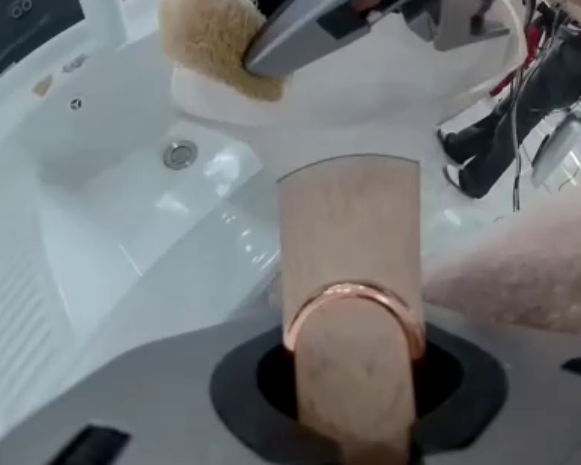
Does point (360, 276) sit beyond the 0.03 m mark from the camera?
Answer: yes
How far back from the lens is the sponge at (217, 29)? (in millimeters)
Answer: 88 mm
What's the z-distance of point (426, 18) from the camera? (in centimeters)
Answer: 8 cm
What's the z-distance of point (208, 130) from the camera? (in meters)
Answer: 0.39 m
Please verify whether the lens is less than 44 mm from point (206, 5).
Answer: no
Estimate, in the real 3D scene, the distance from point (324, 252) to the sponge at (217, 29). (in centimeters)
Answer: 12 cm
